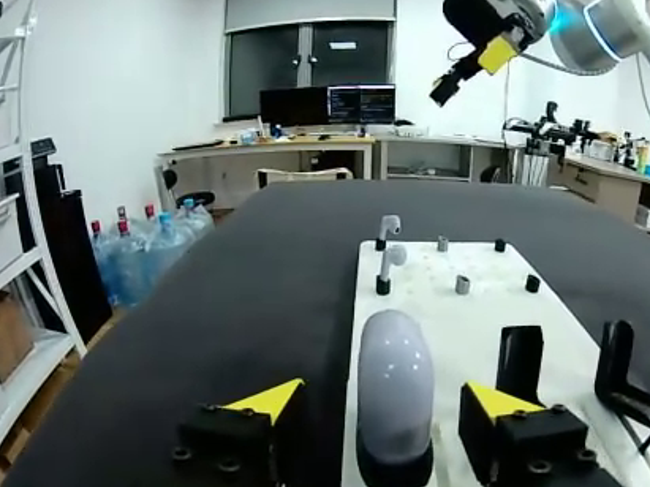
**How far apart, point to point, are the spot at column 222, row 245 and the spot at column 449, row 139 in millimetres? Just the number.**
2220

**dist the spot at column 388, row 239 to the spot at column 449, row 187 in millimetres? Just the number.**
314

**Where along the depth axis is the black stand at column 393, row 473, counting from the camera in millimetres? Just the number.**
85

**Where along the depth axis is the spot at column 255, row 37, counting from the camera in millimetres? Just the number.**
2638

**Find the distance between the spot at column 636, row 79 and the camera. Use millimetres. Just the number.**
1917

**Camera distance of the spot at column 388, row 239 in millimetres? Just the number.**
359

**Work out which of the spot at column 449, row 187 and the spot at column 222, row 245 is closer to the camera.**
spot at column 222, row 245

**Tell me how far it is between the black stand at column 393, row 473 and the spot at column 255, row 37. Use millimetres. Just the number.**
3315

